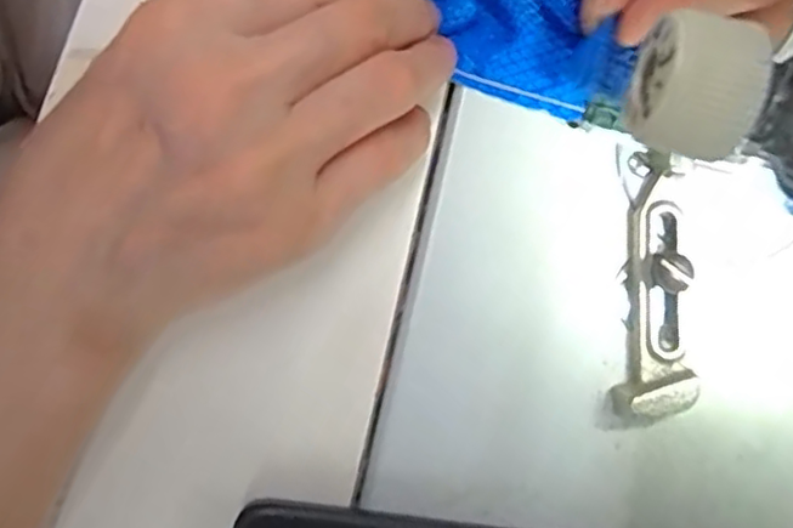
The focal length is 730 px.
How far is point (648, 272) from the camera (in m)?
0.21
